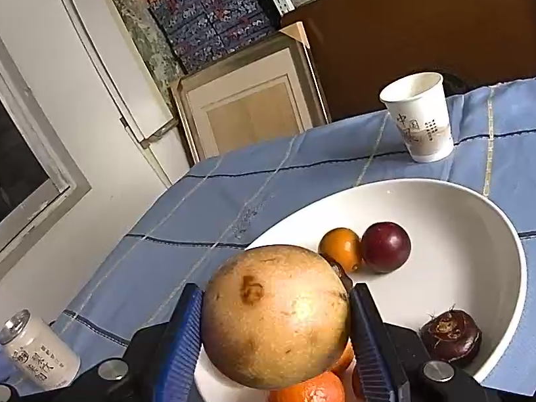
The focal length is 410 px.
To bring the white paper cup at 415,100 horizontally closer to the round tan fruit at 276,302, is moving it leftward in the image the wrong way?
No
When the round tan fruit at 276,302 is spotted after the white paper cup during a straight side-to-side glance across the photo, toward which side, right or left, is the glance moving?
Left
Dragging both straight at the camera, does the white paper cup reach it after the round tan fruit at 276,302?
Yes
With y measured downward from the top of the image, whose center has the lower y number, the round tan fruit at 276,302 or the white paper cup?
The white paper cup
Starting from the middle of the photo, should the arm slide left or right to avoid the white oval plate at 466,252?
Left
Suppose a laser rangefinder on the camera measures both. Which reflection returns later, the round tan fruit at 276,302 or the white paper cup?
The white paper cup
